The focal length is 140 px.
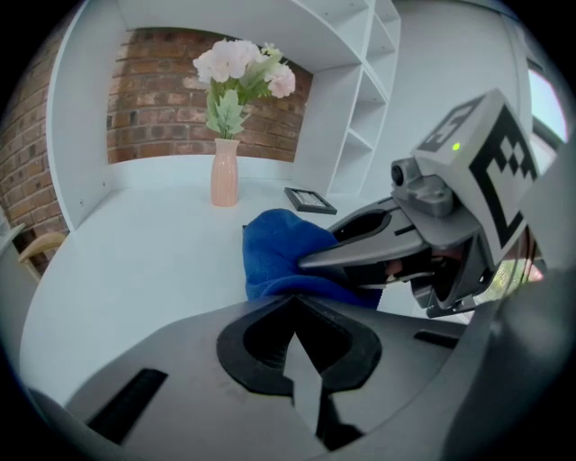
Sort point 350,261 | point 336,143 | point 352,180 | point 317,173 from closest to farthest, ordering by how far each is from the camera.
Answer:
1. point 350,261
2. point 336,143
3. point 317,173
4. point 352,180

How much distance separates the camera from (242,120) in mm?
197

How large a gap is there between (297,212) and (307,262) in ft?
0.67

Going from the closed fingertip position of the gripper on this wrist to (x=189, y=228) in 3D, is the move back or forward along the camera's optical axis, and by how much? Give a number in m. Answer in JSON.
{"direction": "forward", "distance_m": 0.070}

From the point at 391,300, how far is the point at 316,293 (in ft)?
0.47

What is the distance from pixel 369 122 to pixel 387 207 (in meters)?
0.68

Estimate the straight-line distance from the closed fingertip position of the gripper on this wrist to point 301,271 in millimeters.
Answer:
16

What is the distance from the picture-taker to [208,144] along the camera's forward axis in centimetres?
40.3

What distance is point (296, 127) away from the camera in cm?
57.2

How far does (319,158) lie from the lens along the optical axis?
1.544 ft

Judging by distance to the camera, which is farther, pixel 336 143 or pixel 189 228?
pixel 336 143

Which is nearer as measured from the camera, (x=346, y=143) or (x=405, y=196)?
(x=405, y=196)

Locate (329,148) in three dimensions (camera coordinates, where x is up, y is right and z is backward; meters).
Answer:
(0.280, 0.137, -0.425)

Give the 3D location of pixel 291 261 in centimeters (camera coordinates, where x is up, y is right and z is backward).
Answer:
(-3.0, 0.0, -12.0)

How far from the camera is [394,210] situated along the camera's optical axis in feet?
0.31

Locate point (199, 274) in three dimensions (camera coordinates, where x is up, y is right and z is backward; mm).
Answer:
(-49, -97, -124)

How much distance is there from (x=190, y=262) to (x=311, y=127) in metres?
0.58

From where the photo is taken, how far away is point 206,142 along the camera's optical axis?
1.296 feet

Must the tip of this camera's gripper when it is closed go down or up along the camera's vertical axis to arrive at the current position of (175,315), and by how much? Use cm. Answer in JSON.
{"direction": "down", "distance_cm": 2.1}

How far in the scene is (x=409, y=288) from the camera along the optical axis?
0.17m

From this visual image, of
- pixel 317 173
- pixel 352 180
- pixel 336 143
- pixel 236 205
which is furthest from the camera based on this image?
pixel 352 180

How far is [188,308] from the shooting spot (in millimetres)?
92

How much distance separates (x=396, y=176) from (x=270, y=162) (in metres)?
0.51

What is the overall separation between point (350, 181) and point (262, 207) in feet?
1.78

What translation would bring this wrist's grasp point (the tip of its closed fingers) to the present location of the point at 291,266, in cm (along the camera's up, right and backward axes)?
(1.9, -0.8, -0.8)

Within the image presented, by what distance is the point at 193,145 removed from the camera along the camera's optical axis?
373 millimetres
